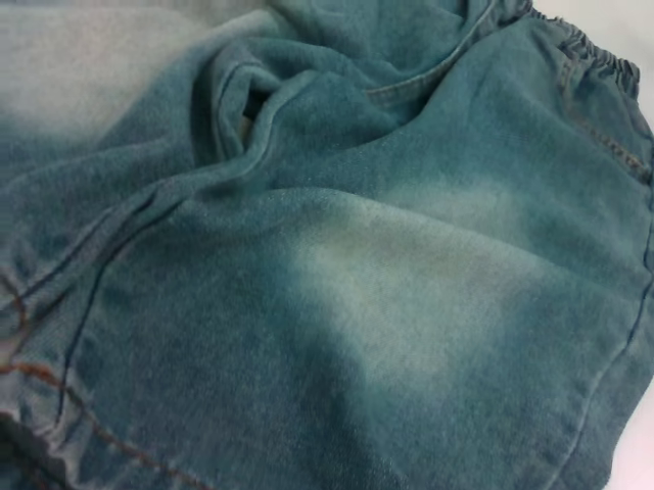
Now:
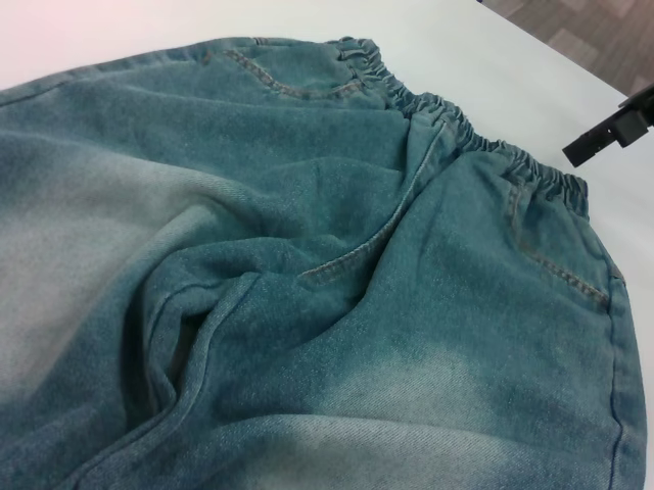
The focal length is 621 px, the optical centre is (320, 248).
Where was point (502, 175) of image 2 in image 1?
[558, 46]
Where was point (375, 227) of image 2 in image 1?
[433, 61]
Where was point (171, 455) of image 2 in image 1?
[236, 196]
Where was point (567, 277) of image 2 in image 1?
[613, 146]
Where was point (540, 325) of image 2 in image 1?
[583, 178]
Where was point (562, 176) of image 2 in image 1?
[616, 59]
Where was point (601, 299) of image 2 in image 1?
[643, 172]
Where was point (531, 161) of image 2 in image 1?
[587, 42]
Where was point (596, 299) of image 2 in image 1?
[638, 171]
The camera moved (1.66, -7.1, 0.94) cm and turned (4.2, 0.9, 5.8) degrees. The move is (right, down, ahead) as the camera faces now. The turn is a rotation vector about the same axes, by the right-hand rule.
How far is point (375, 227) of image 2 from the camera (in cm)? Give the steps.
Same point in image 1: (433, 61)
Lens distortion: small
With the camera's turn undone = (433, 61) rotated by (-4.2, -0.9, -5.8) degrees = (404, 100)
Disparity in y = 100 - 227 = -127 px
Pixels from centre = 100 - 248 = -148 px
Depth = (focal length * move down - pixels from centre * move ahead) / disparity = (621 * (-7.1) - (-148) * 0.94) / (-127) = (-4409.1 - (-139.12)) / (-127) = -4269.98 / (-127) = 33.6 cm
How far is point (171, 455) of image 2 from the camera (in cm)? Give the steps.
Same point in image 1: (236, 196)
Lens distortion: small
With the camera's turn undone = (236, 196) rotated by (-4.2, -0.9, -5.8) degrees = (224, 251)
Disparity in y = 251 - 455 = -204 px
Pixels from centre = 251 - 248 = 3 px
Depth = (focal length * move down - pixels from centre * move ahead) / disparity = (621 * (-7.1) - 3 * 0.94) / (-204) = (-4409.1 - 2.82) / (-204) = -4411.92 / (-204) = 21.6 cm
